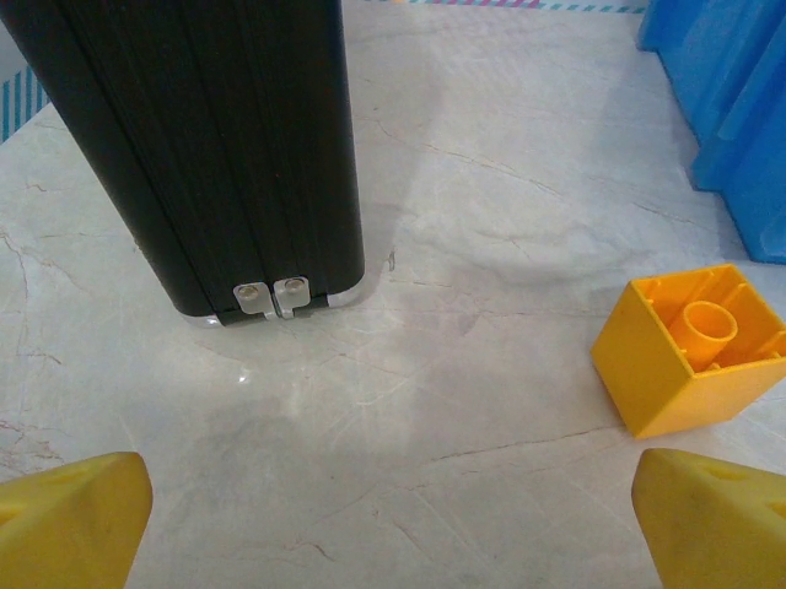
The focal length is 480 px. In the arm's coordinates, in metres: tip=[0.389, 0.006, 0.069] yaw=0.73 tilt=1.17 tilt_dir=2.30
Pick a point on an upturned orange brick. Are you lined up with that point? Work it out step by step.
Upturned orange brick: pixel (688, 350)
Going straight down, the gripper lands at: (389, 546)
Error right in the picture ≈ 0.081 m
Error up in the picture ≈ 0.038 m
Picture right, in the arm's axes = (cos(yaw), sin(yaw)) = (cos(0.73), sin(0.73)) = (0.745, 0.667)
Picture up, in the arm's axes = (-sin(yaw), cos(yaw)) = (-0.667, 0.745)
Move = error right * picture right + error up * picture up = 0.081 * (0.745, 0.667) + 0.038 * (-0.667, 0.745) = (0.035, 0.082) m
New position = tip + move = (0.389, 0.006) + (0.035, 0.082) = (0.424, 0.088) m
Length of the move = sqrt(0.035^2 + 0.082^2) = 0.089 m
Lined up (within 0.02 m)? 0.089 >= 0.02, so no
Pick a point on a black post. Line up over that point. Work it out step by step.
Black post: pixel (222, 147)
Going straight down, the gripper lands at: (389, 546)
Error right in the picture ≈ -0.037 m
Error up in the picture ≈ 0.064 m
Picture right, in the arm's axes = (cos(yaw), sin(yaw)) = (cos(0.73), sin(0.73)) = (0.745, 0.667)
Picture up, in the arm's axes = (-sin(yaw), cos(yaw)) = (-0.667, 0.745)
Move = error right * picture right + error up * picture up = -0.037 * (0.745, 0.667) + 0.064 * (-0.667, 0.745) = (-0.070, 0.023) m
New position = tip + move = (0.389, 0.006) + (-0.070, 0.023) = (0.319, 0.029) m
Length of the move = sqrt((-0.070)^2 + 0.023^2) = 0.074 m
Lined up to begin with (within 0.02 m)? 0.074 >= 0.02, so no
